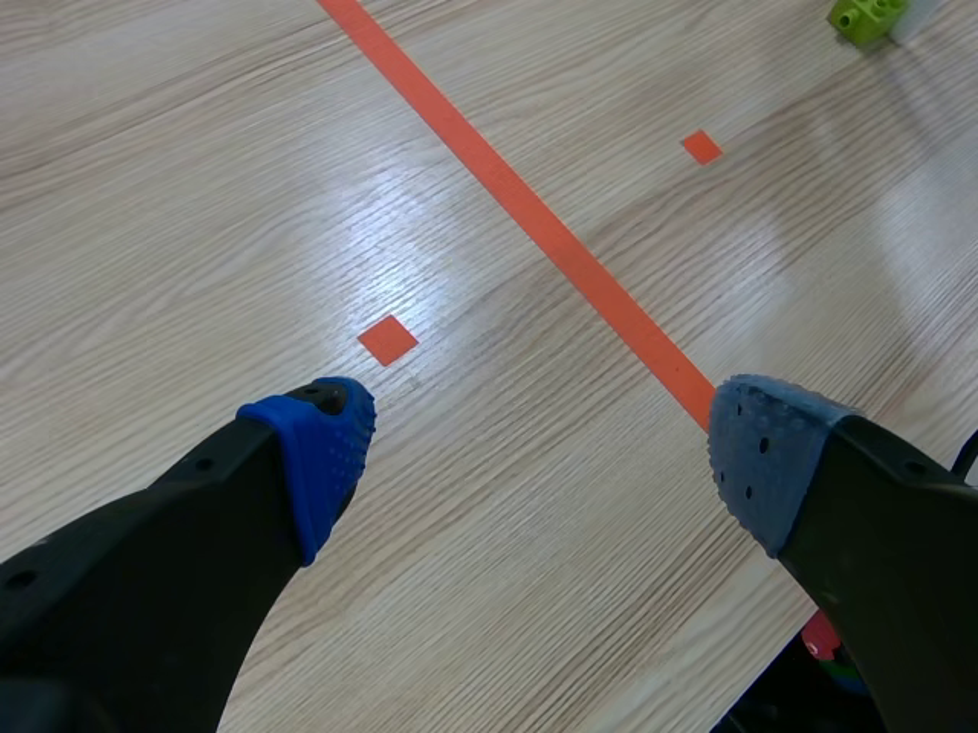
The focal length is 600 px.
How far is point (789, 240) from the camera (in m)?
0.322
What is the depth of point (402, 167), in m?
0.307
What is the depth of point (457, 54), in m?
0.339
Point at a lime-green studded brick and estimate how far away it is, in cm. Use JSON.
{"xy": [864, 22], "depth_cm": 37.5}
